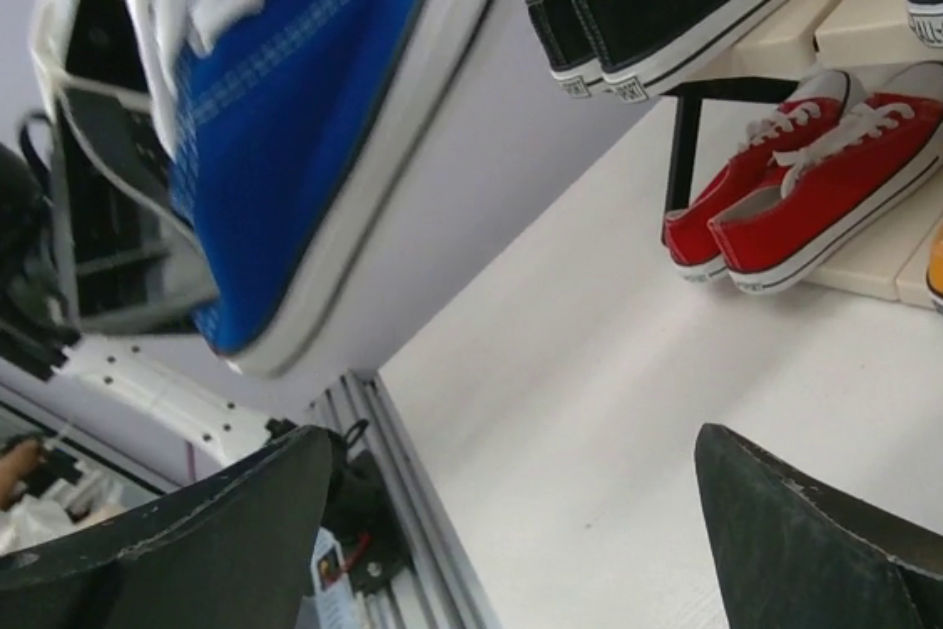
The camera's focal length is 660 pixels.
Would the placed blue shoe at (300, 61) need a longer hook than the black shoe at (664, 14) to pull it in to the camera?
No.
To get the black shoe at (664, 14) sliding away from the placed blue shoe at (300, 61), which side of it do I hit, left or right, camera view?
Left.
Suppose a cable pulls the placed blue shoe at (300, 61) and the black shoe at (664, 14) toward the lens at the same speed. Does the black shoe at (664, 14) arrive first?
No.
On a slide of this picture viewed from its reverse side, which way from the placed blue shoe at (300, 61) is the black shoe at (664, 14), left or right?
Left.
